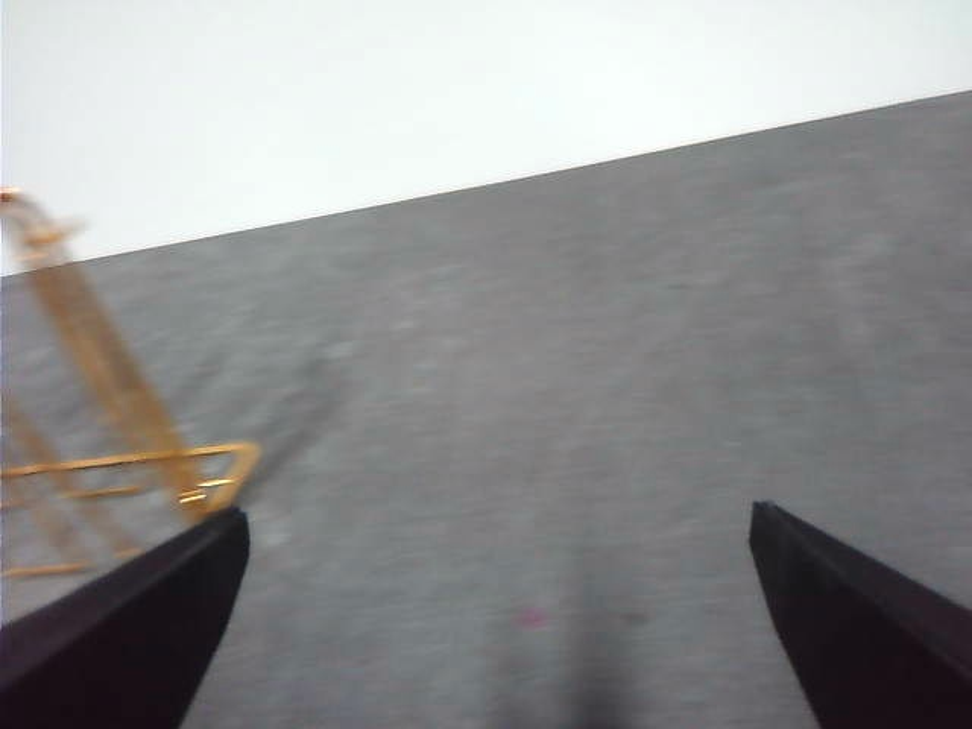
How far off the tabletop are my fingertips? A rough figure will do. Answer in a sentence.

The tool tip's height over the tabletop is 5 in.

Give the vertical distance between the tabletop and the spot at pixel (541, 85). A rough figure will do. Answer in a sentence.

Relative to the tabletop, the height of the spot at pixel (541, 85) is 3 in.

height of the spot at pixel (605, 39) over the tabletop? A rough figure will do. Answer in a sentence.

Measured up from the tabletop, the spot at pixel (605, 39) is at 4 in.

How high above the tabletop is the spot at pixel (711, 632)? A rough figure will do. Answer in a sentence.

The spot at pixel (711, 632) is 0 in above the tabletop.

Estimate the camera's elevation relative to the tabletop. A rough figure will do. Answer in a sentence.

The camera is 8 in above the tabletop.

